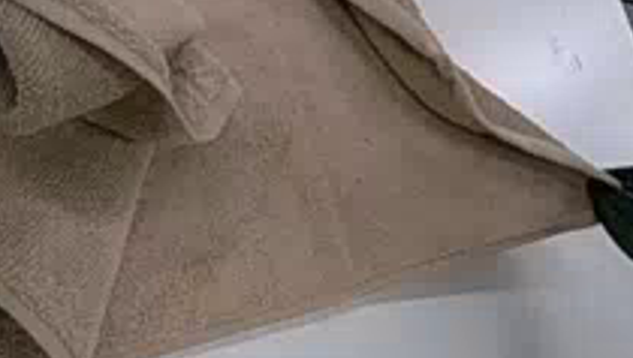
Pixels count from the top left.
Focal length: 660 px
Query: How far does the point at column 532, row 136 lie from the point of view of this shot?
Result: In camera coordinates, the point at column 532, row 136 has a depth of 41.3 centimetres.
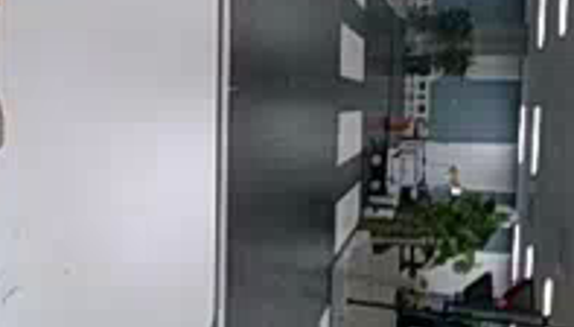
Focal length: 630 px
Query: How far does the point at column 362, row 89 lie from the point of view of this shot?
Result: In camera coordinates, the point at column 362, row 89 has a depth of 840.7 centimetres.
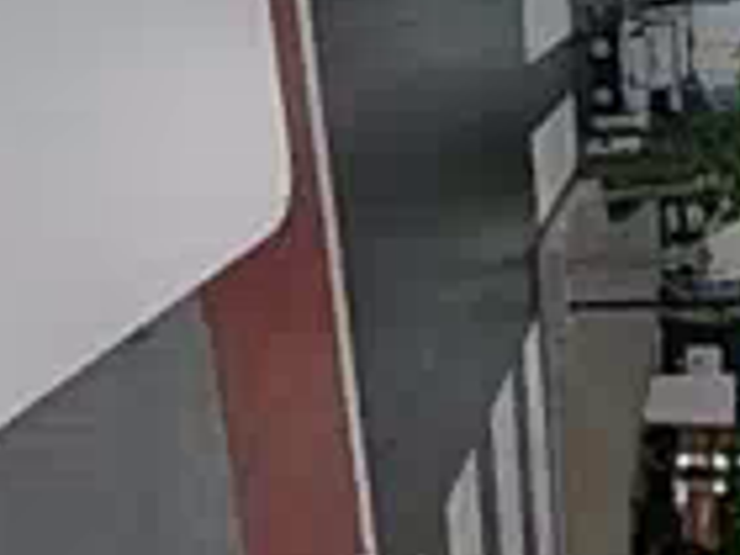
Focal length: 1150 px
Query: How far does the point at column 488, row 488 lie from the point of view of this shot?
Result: In camera coordinates, the point at column 488, row 488 has a depth of 530.7 centimetres.
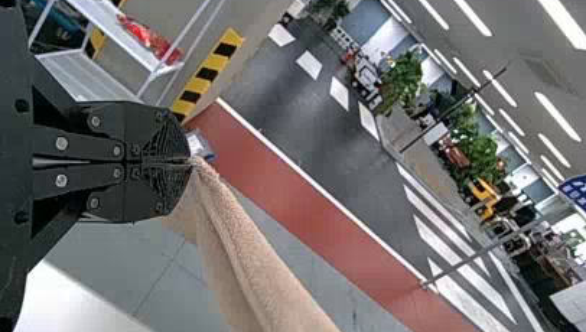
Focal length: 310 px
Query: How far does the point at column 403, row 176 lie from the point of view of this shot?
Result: In camera coordinates, the point at column 403, row 176 has a depth of 599.9 centimetres.
